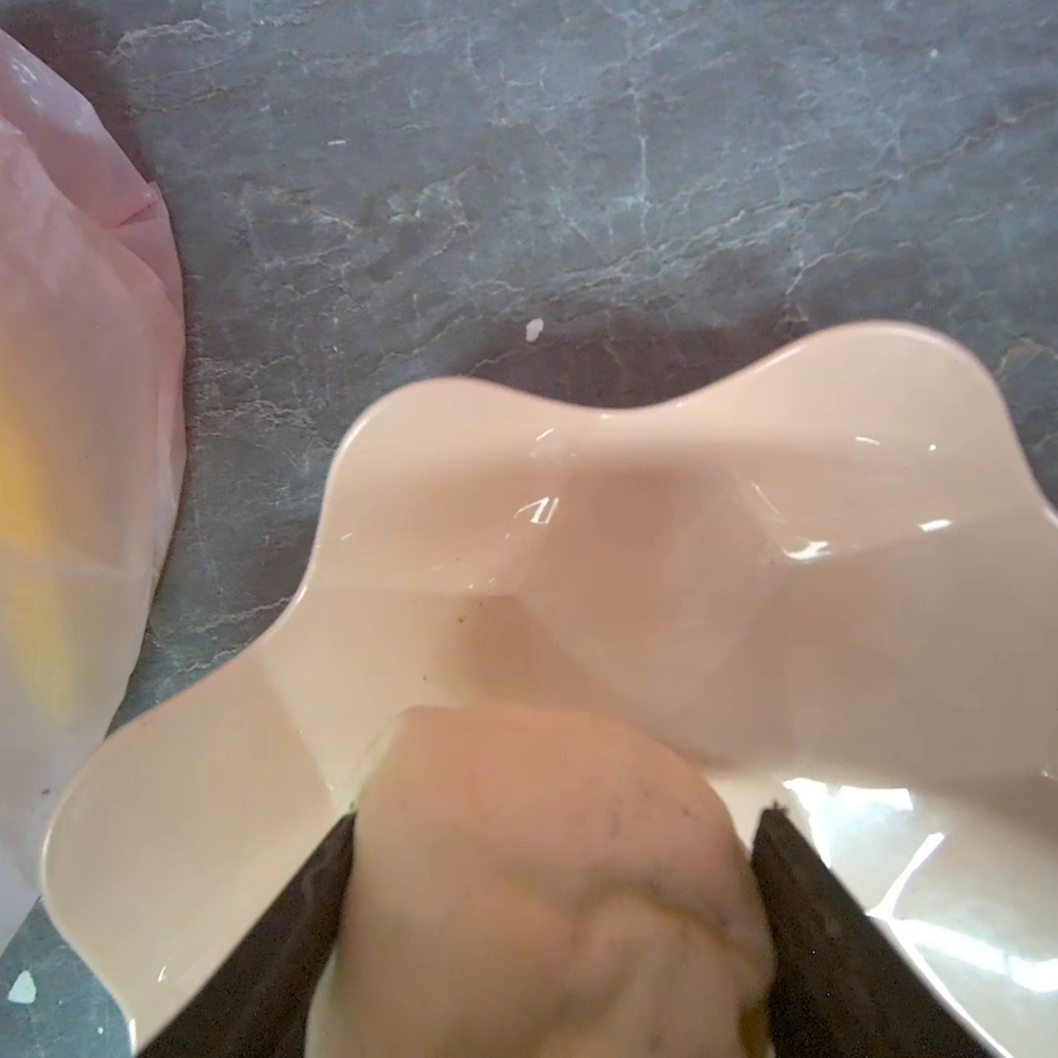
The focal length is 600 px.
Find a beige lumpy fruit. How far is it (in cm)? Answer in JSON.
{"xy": [558, 923], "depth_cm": 6.7}
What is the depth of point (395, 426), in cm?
11.5
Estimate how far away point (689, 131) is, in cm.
19.4
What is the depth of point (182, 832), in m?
0.12
